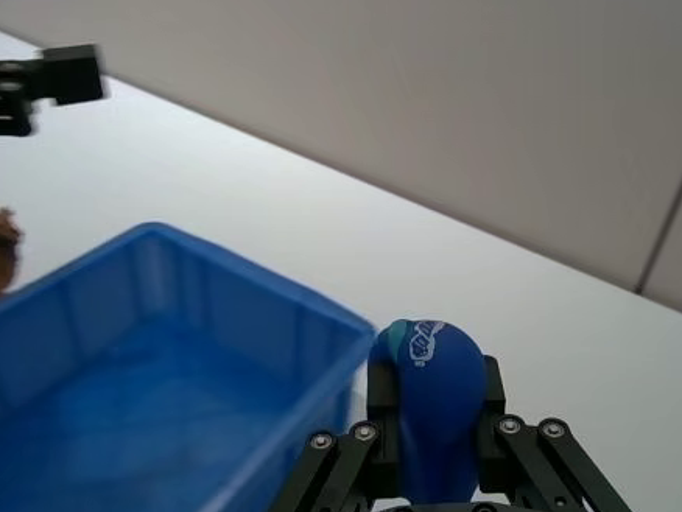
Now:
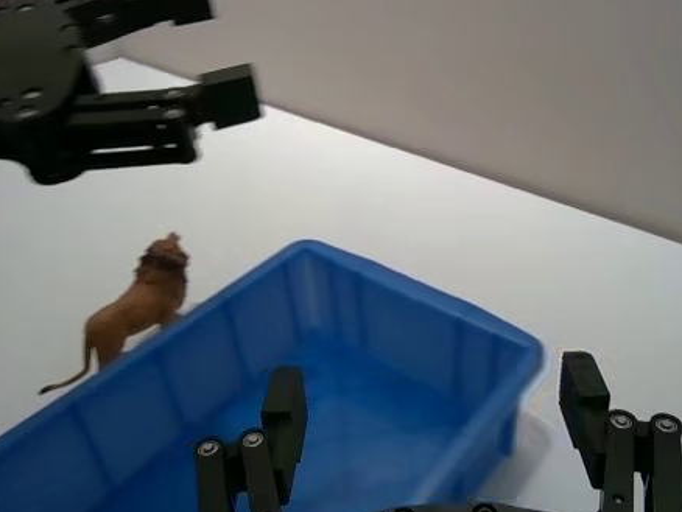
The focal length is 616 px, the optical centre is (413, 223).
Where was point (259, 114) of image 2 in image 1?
[102, 94]
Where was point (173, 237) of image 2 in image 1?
[5, 212]
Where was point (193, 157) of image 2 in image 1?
[29, 131]
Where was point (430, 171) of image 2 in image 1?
[289, 162]
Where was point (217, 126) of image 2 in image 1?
[58, 102]
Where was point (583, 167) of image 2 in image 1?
[433, 168]
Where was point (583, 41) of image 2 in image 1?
[437, 51]
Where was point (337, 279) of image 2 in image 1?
[183, 262]
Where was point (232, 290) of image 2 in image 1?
[69, 269]
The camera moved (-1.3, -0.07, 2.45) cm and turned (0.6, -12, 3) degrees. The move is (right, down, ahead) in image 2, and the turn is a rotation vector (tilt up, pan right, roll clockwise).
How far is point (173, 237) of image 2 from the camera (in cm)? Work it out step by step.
Same point in image 1: (5, 212)
Lens distortion: small
Corrected for the turn = (5, 212) rotated by (-0.6, 12, -3) degrees = (170, 235)
Shift in x = 170 − 173 = -3 px, too small to triangulate
Depth ≈ 41.6 cm
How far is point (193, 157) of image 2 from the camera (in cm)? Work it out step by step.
Same point in image 1: (29, 131)
Lens distortion: small
Corrected for the turn = (29, 131) rotated by (-0.6, 12, -3) degrees = (186, 161)
Shift in x = 186 − 193 = -7 px, too small to triangulate
Depth ≈ 20.4 cm
